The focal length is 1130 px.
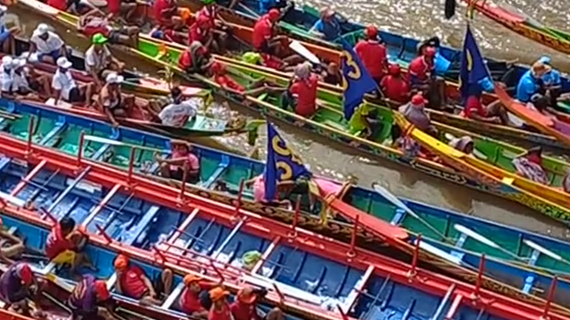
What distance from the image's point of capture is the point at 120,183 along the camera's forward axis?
61.8 feet

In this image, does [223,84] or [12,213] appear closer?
[12,213]

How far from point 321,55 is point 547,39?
182 inches

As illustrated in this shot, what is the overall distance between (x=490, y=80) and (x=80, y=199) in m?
8.09

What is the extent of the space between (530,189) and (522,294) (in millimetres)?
3231

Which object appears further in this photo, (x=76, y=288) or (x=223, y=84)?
(x=223, y=84)

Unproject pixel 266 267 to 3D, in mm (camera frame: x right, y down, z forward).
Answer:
(-289, 1675, 17533)

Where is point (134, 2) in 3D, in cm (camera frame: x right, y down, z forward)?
(-332, -349, 2473)

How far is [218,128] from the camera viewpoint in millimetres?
21009

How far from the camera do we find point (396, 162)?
21.4 meters

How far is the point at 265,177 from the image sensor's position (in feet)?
59.1

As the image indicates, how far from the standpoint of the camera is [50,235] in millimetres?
17423

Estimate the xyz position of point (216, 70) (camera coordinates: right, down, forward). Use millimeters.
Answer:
(-1374, -1809, 22625)

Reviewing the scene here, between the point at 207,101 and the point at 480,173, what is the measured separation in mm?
5544

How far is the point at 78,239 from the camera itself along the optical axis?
17.3 metres

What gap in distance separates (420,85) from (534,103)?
7.07 ft

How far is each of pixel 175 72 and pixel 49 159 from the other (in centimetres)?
444

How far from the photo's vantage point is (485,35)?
1019 inches

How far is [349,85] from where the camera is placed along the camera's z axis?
20407 mm

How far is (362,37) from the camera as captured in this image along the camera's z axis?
76.1 feet
